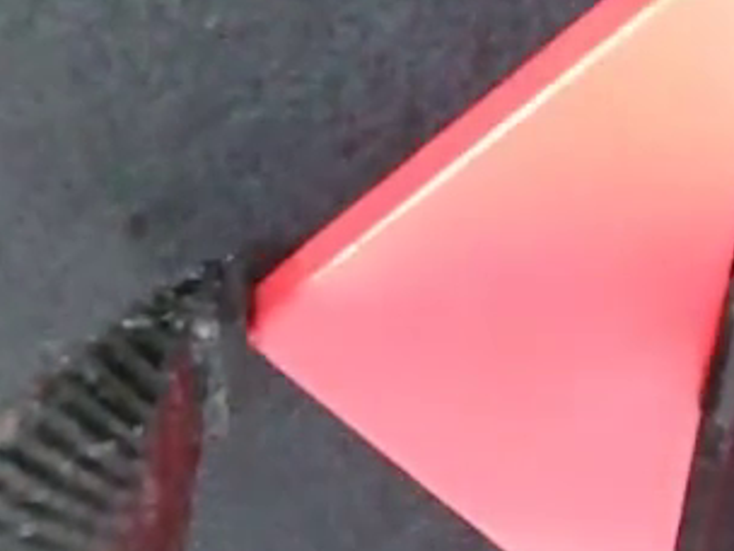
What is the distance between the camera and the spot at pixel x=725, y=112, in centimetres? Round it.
Approximately 10 cm.
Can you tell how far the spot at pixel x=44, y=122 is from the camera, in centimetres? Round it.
Approximately 11 cm.
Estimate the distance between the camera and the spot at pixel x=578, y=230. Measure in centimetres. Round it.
Approximately 11 cm.
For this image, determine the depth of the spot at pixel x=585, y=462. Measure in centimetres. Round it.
Approximately 13 cm.
